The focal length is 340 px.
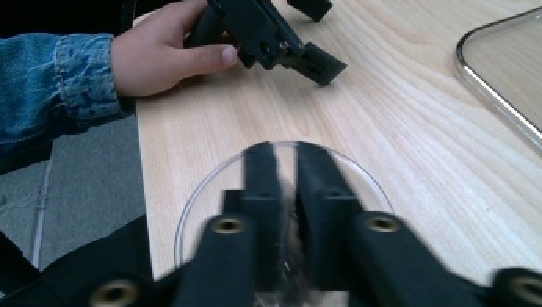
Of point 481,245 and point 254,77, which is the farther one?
point 254,77

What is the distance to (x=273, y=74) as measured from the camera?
305mm

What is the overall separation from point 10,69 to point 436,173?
0.314 m

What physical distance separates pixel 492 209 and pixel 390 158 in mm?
63

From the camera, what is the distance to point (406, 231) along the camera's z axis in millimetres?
69

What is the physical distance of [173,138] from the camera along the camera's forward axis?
0.904 ft

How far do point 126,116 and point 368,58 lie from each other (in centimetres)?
23.0

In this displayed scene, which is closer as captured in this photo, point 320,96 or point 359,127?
point 359,127

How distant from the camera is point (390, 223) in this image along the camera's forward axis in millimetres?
72

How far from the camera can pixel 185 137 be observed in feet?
0.899

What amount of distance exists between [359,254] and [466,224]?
160 mm

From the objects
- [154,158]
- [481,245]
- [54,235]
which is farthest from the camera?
[54,235]

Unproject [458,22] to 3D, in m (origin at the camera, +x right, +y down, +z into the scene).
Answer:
(0.165, -0.116, 0.305)

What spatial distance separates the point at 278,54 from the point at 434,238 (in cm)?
14.9

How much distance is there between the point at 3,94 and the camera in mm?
248

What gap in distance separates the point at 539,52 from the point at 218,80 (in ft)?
0.845

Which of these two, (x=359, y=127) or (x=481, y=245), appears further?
(x=359, y=127)

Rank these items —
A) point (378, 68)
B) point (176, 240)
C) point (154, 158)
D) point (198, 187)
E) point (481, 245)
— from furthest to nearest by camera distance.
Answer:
1. point (378, 68)
2. point (154, 158)
3. point (198, 187)
4. point (176, 240)
5. point (481, 245)

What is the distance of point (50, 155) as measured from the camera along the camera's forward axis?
4.104 feet

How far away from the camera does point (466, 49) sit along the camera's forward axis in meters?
0.282

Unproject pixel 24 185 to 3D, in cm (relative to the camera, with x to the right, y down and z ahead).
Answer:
(-88.5, 11.6, 117.6)

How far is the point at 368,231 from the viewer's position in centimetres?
6.9

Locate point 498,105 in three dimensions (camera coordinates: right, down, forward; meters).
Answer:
(0.158, -0.033, 0.242)
